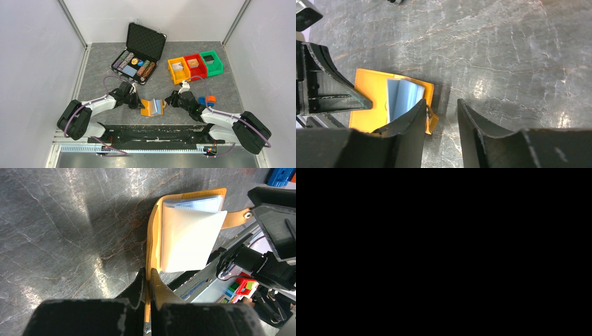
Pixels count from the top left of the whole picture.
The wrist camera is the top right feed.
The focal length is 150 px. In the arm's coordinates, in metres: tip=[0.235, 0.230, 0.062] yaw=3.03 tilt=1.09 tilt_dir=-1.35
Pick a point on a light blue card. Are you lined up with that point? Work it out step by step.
Light blue card: pixel (405, 98)
Spot straight below the gripper: (463, 101)
Gap right in the picture: about -0.068 m
Gap up in the picture: about 0.005 m
Picture right, in the arm's axes = (cos(yaw), sin(yaw)) = (cos(3.03), sin(3.03)) = (-0.994, 0.111)
Picture up, in the arm's axes = (-sin(yaw), cos(yaw)) = (-0.111, -0.994)
Move = gap right * picture right + gap up * picture up = -0.068 * (-0.994, 0.111) + 0.005 * (-0.111, -0.994) = (0.067, -0.013) m
Goal = tip + move = (0.235, 0.230) + (0.067, -0.013) = (0.302, 0.217) m
Distance to move = sqrt(0.067^2 + (-0.013)^2) = 0.068 m
Lined up (within 0.02 m)? 0.068 >= 0.02, so no
